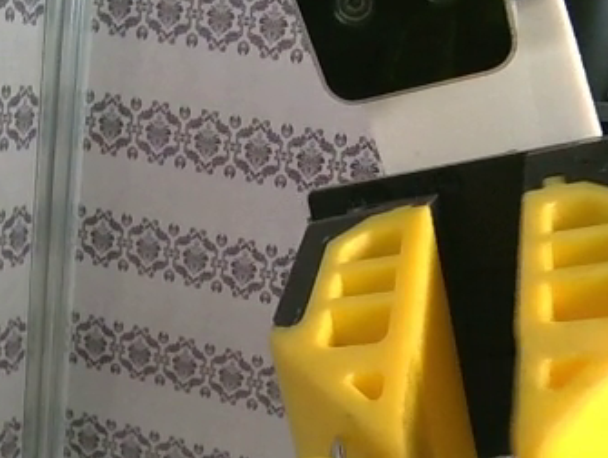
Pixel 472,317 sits 6.3 in from the camera.
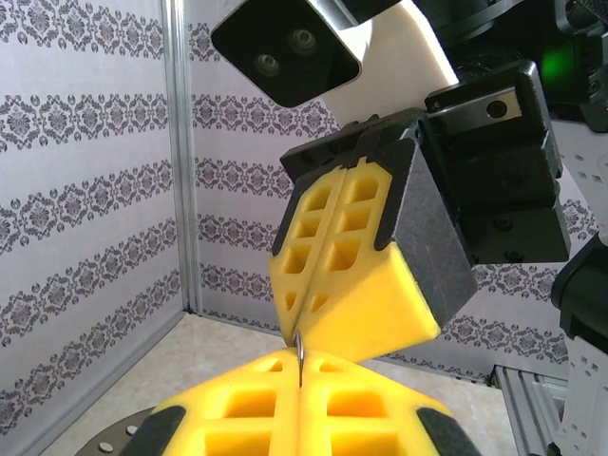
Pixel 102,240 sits 26.7 in from the camera.
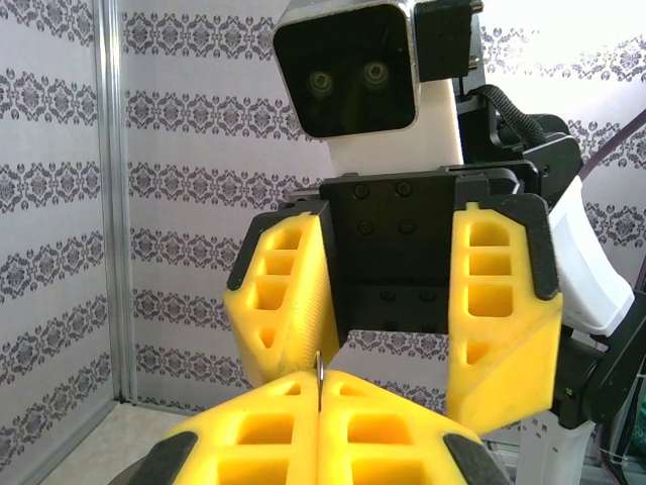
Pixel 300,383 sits 3.3 in from the camera.
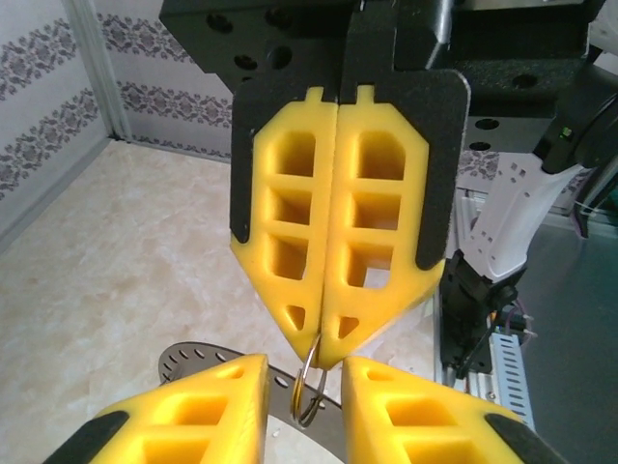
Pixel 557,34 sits 3.5 in from the camera.
